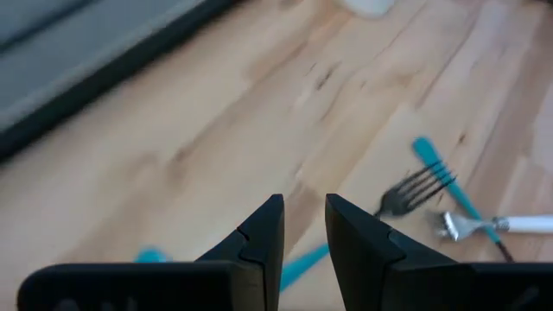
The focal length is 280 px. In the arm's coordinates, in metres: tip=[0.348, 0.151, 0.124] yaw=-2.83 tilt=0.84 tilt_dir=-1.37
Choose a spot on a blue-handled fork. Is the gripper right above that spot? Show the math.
Blue-handled fork: pixel (301, 264)
Where the gripper would land: (274, 257)
Gap right in the image ≈ 0.022 m
Gap up in the image ≈ -0.005 m
Image right, in the arm's axes = (cos(yaw), sin(yaw)) = (cos(-2.83), sin(-2.83)) = (-0.952, -0.307)
Image up, in the arm's axes = (-sin(yaw), cos(yaw)) = (0.307, -0.952)
Move = gap right * image right + gap up * image up = 0.022 * (-0.952, -0.307) + (-0.005) * (0.307, -0.952) = (-0.022, -0.002) m
Target = tip + move = (0.348, 0.151) + (-0.022, -0.002) = (0.326, 0.149) m
Length of the move = sqrt((-0.022)^2 + (-0.002)^2) = 0.022 m
Lined up (within 0.02 m)? 0.022 >= 0.02, so no
